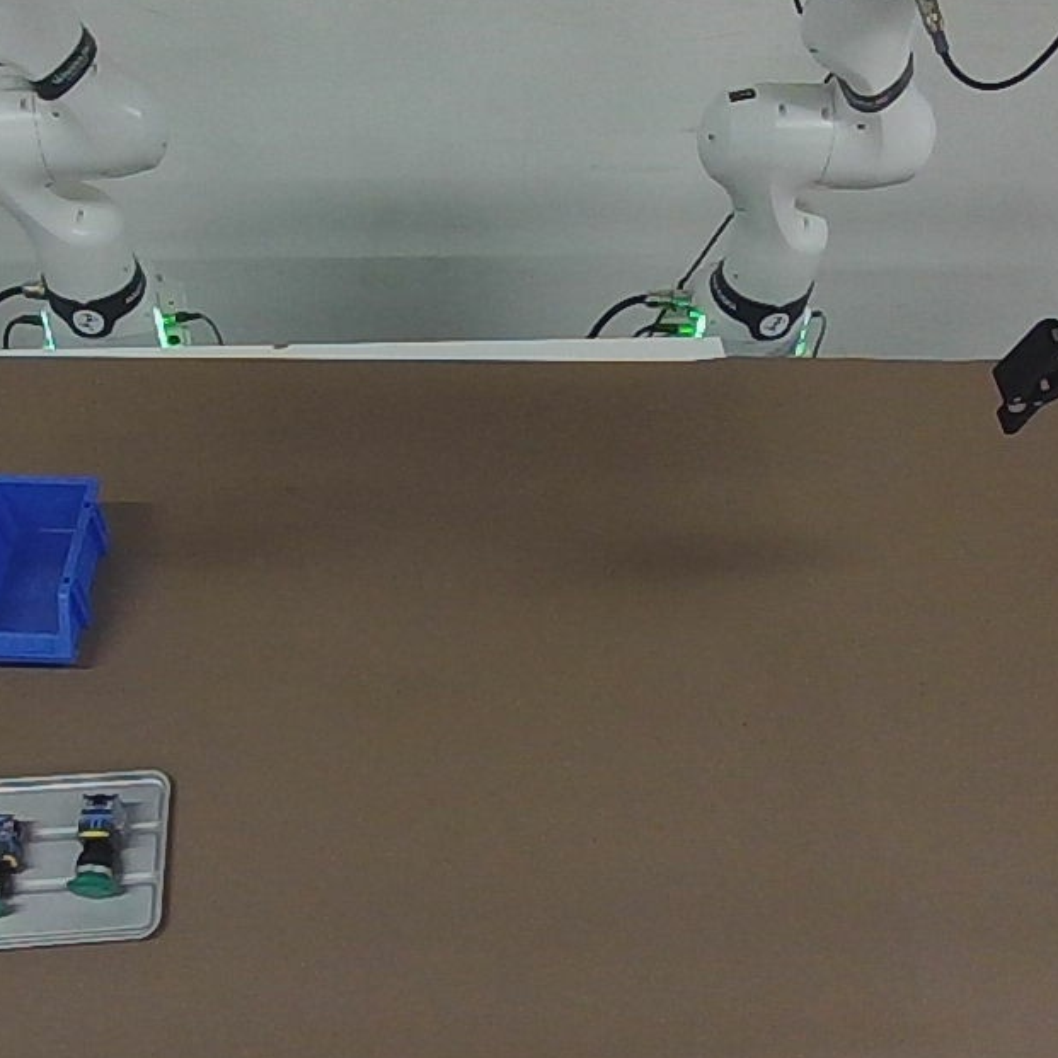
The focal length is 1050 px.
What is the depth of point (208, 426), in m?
1.177
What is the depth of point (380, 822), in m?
0.910
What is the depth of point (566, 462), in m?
1.159
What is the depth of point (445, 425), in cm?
118.5
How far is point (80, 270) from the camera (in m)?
1.223
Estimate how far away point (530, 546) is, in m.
1.086
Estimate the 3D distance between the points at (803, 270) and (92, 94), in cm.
81.9
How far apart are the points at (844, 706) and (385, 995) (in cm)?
49.6
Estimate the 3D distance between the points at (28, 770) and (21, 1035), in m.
0.221
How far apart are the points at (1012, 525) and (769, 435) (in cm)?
26.7
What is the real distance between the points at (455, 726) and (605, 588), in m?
0.219
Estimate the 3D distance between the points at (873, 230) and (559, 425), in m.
1.050
